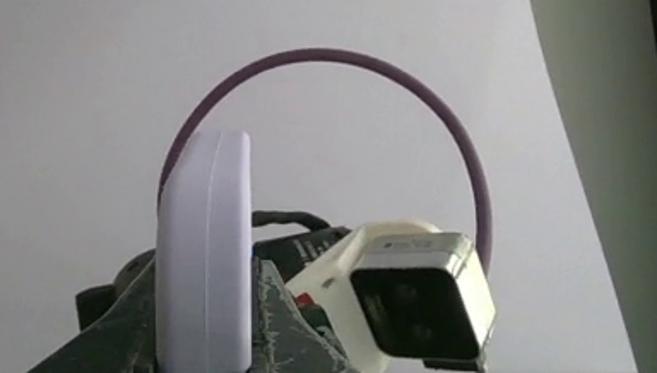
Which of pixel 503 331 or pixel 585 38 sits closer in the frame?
pixel 503 331

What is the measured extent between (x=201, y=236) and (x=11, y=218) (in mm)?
760

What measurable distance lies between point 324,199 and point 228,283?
77.5 cm

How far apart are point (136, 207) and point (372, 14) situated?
0.350m

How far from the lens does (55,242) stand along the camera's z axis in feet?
2.611

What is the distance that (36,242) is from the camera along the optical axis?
0.791m

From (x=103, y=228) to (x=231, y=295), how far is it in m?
0.751

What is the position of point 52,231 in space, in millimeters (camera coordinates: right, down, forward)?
(-307, 50, 793)

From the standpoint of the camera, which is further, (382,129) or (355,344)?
(382,129)

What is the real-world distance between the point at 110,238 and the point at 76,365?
755mm

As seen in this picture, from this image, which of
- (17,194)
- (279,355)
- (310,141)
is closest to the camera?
(279,355)

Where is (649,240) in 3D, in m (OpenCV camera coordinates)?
(1.044, 0.173, 2.536)

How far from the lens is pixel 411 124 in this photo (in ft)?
2.908

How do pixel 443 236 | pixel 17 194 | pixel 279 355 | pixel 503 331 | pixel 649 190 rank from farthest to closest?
1. pixel 649 190
2. pixel 503 331
3. pixel 17 194
4. pixel 443 236
5. pixel 279 355

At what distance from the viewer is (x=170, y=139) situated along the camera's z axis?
0.810 m

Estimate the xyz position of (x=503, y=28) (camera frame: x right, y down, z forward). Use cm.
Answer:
(20.9, -19.2, 90.1)

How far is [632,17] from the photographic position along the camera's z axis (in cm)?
237.7

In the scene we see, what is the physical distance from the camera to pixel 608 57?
2.372 metres

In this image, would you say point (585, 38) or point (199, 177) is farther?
point (585, 38)

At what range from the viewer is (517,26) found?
0.906 m

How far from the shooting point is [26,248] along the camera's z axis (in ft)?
2.591

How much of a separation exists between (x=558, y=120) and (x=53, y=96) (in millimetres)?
604

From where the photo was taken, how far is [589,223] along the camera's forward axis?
95.5 cm
